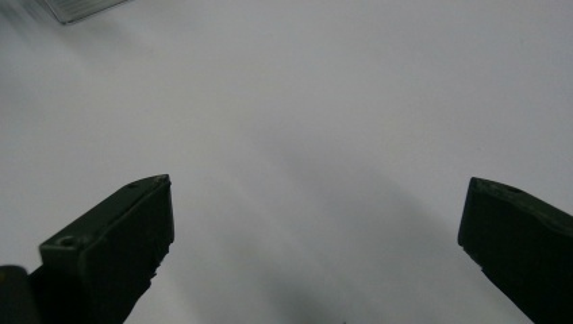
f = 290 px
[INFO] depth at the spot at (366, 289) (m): 0.138
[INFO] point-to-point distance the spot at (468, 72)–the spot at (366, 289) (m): 0.183
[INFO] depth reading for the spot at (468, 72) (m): 0.222
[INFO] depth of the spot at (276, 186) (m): 0.172
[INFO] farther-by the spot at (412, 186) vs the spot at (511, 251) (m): 0.094
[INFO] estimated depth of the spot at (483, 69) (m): 0.223
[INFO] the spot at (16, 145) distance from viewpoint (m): 0.200
